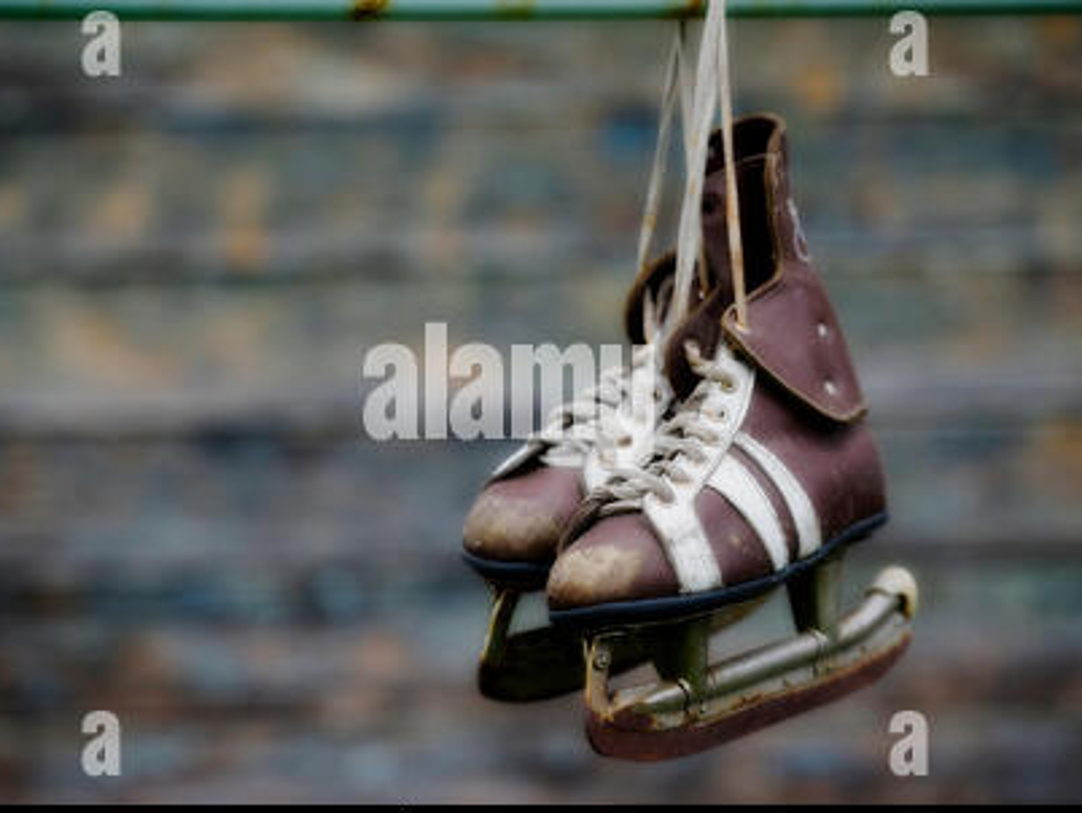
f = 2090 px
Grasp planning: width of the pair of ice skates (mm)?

Best guess: 173 mm.

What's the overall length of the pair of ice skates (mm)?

270 mm.

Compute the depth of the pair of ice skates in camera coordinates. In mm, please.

I'd say 833 mm.

